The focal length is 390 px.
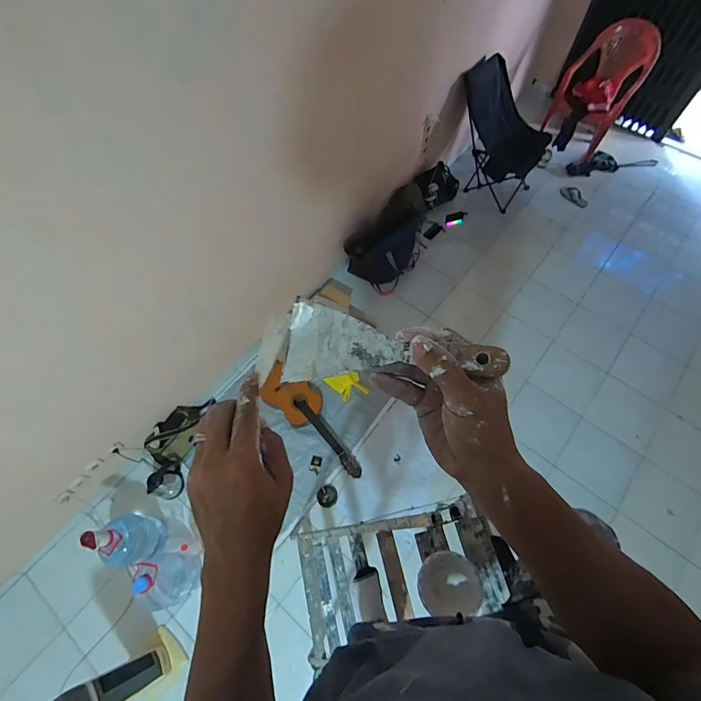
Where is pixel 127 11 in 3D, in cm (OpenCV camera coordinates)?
(-88.4, -134.1, 153.7)

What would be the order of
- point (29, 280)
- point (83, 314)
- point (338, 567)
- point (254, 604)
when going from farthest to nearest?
point (83, 314) → point (29, 280) → point (338, 567) → point (254, 604)

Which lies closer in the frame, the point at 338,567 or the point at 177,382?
the point at 338,567

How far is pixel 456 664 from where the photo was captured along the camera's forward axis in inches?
13.66

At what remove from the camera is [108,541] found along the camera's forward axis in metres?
1.846

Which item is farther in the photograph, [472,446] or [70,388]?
[70,388]

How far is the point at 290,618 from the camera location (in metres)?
2.054

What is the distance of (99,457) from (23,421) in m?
0.424

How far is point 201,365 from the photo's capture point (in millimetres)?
2477

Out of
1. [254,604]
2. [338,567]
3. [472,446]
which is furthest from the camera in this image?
[338,567]

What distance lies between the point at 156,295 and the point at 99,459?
0.961 m

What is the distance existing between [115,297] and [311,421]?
4.337 feet

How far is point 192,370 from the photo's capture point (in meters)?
2.444

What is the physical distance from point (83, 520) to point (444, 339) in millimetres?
2668

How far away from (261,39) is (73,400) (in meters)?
1.982

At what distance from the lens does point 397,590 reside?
3.583 feet

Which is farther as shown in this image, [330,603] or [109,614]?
[109,614]

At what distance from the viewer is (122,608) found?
1.980m

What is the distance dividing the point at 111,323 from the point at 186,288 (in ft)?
1.433

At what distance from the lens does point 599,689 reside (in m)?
0.277

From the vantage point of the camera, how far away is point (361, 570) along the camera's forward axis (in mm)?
1314

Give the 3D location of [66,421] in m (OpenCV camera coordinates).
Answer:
(-1.470, 0.366, 2.009)

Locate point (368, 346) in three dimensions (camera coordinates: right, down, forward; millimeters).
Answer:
(14, -3, 317)
